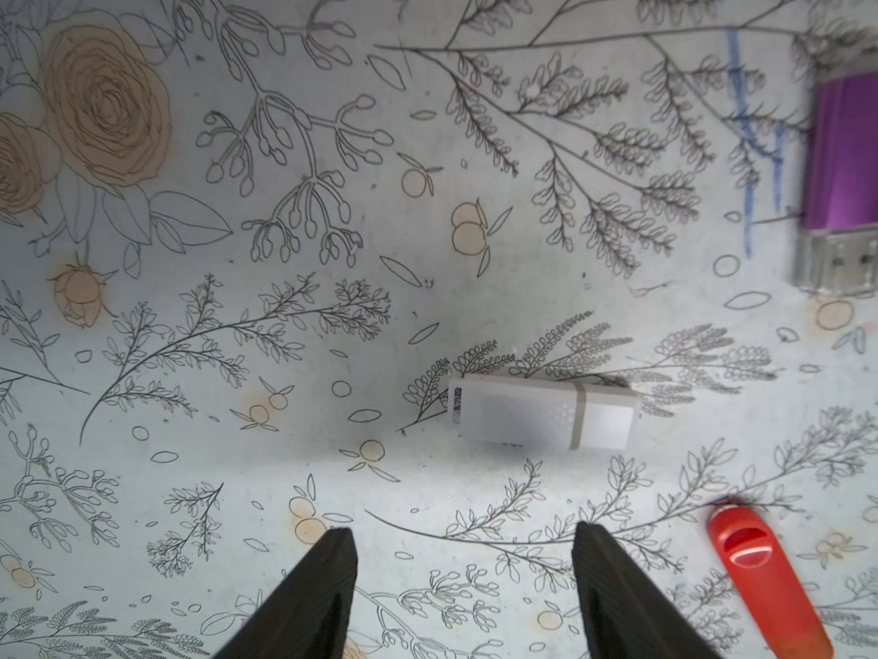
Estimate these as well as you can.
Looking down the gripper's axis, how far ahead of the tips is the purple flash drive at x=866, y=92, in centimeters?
3.0 cm
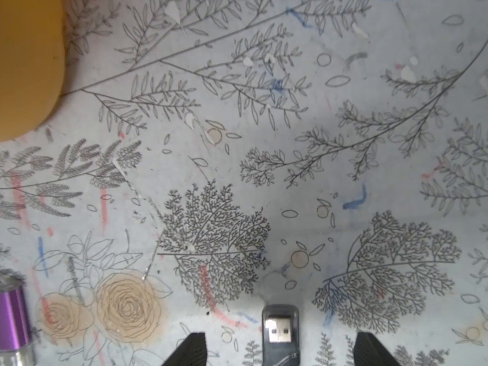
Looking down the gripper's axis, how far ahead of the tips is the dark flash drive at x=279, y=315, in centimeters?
2.3 cm
